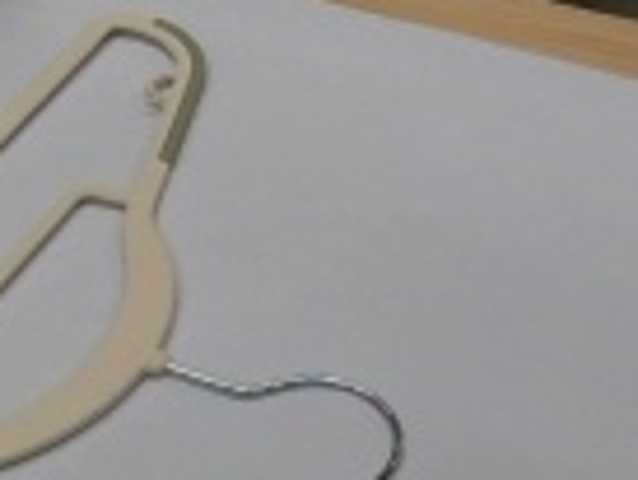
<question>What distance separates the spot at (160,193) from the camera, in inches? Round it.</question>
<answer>15</answer>
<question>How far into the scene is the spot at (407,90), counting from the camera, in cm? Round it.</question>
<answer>44</answer>
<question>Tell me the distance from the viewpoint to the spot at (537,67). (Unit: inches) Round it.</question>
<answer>18</answer>
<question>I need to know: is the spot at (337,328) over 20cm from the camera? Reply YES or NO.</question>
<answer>YES.</answer>
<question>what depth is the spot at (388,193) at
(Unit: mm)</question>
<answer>381</answer>
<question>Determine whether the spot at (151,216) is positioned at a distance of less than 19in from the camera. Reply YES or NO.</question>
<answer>YES.</answer>
